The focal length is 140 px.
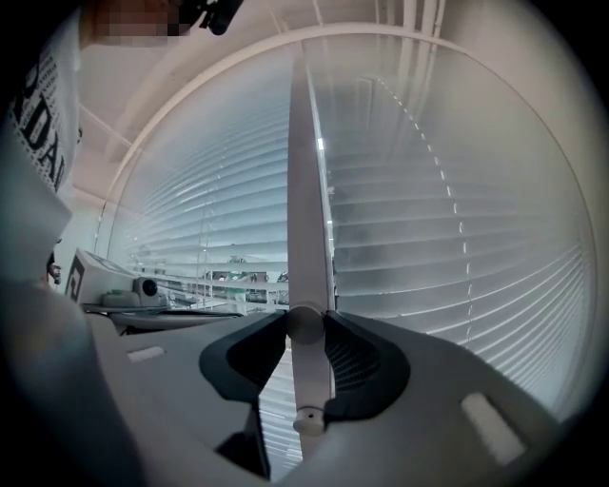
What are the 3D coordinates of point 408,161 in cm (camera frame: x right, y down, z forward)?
(13.0, -10.0, 14.4)

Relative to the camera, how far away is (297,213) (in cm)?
12.1

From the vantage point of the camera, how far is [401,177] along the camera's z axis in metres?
0.142

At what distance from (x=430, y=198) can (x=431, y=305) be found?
0.391ft

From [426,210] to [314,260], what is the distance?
13.7 centimetres

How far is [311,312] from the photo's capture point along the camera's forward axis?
0.101 m

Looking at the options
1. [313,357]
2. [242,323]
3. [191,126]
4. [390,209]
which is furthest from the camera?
[191,126]

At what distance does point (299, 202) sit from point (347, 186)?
0.069m

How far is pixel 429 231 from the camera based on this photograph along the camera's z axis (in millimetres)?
125

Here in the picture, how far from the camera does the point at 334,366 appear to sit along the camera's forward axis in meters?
0.081

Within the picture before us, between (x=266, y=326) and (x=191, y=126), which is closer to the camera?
(x=266, y=326)

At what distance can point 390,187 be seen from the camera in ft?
0.471

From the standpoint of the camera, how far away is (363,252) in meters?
0.138

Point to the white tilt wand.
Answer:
(442,172)

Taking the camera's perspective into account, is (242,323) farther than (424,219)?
No

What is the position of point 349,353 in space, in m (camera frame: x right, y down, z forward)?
(0.025, 0.063, 0.066)

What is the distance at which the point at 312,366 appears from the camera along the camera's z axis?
96 millimetres
